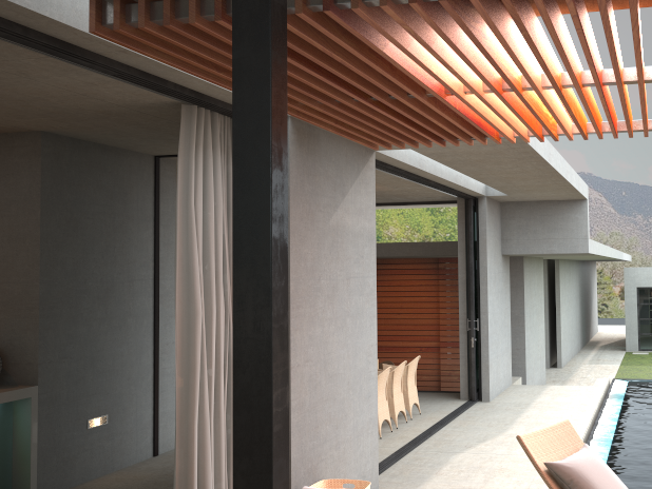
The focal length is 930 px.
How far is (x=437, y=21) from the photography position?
145 inches

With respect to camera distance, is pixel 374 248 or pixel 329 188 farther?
pixel 374 248

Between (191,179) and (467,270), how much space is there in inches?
355

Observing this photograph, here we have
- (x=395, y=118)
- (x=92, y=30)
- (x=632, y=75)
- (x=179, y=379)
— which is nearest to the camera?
(x=92, y=30)

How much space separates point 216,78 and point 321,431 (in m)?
3.63

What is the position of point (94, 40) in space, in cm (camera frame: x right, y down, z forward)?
(-115, -102, 475)

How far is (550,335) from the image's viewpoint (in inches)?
1013

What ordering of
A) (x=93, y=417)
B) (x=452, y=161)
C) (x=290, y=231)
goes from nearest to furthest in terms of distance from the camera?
(x=290, y=231) < (x=93, y=417) < (x=452, y=161)

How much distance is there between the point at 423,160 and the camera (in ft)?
35.7

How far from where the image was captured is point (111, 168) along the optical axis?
8.70 meters

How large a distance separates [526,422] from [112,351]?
632 centimetres

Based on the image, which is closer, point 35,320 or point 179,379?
point 179,379

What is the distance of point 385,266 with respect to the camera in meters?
20.0

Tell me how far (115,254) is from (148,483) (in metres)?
2.07

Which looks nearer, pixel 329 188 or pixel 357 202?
pixel 329 188

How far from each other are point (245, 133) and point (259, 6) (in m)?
0.37

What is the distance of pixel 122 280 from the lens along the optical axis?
8.86m

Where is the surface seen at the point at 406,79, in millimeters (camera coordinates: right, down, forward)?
(432, -884, 4946)

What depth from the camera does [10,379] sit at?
7.80m

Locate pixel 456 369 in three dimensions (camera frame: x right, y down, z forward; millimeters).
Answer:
(2714, 2598, 19342)

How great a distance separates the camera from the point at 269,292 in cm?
268

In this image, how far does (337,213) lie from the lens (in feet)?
26.2

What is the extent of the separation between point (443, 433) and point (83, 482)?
5.16m
